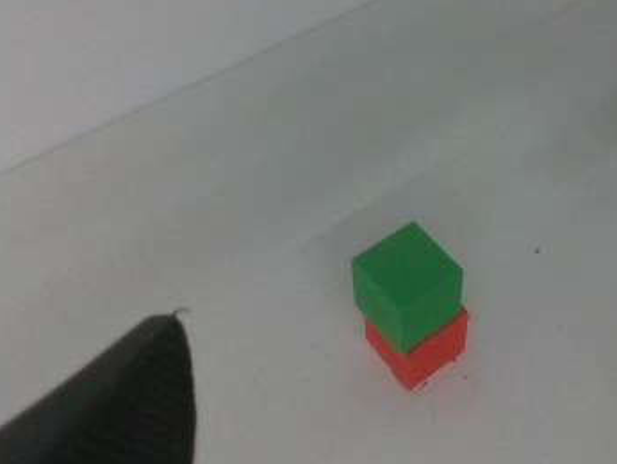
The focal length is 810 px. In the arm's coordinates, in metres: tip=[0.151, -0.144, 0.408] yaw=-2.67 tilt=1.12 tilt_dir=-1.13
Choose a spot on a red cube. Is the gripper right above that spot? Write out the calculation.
Red cube: pixel (439, 348)
Where the gripper would land: below the image
Gap right in the image ≈ 0.031 m
Gap up in the image ≈ 0.218 m
Image right, in the arm's axes = (cos(yaw), sin(yaw)) = (cos(-2.67), sin(-2.67)) = (-0.891, -0.454)
Image up, in the arm's axes = (-sin(yaw), cos(yaw)) = (0.454, -0.891)
Move = gap right × image right + gap up × image up = 0.031 × (-0.891, -0.454) + 0.218 × (0.454, -0.891) = (0.071, -0.208) m
New position = tip + move = (0.151, -0.144) + (0.071, -0.208) = (0.222, -0.352) m
Distance to move = √(0.071² + (-0.208)²) = 0.220 m
Lined up (within 0.02 m)? 0.220 ≥ 0.02, so no
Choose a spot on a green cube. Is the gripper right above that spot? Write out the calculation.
Green cube: pixel (407, 275)
Where the gripper would land: below the image
Gap right in the image ≈ 0.008 m
Gap up in the image ≈ 0.225 m
Image right, in the arm's axes = (cos(yaw), sin(yaw)) = (cos(-2.67), sin(-2.67)) = (-0.891, -0.454)
Image up, in the arm's axes = (-sin(yaw), cos(yaw)) = (0.454, -0.891)
Move = gap right × image right + gap up × image up = 0.008 × (-0.891, -0.454) + 0.225 × (0.454, -0.891) = (0.095, -0.204) m
New position = tip + move = (0.151, -0.144) + (0.095, -0.204) = (0.246, -0.348) m
Distance to move = √(0.095² + (-0.204)²) = 0.225 m
Lined up (within 0.02 m)? 0.225 ≥ 0.02, so no
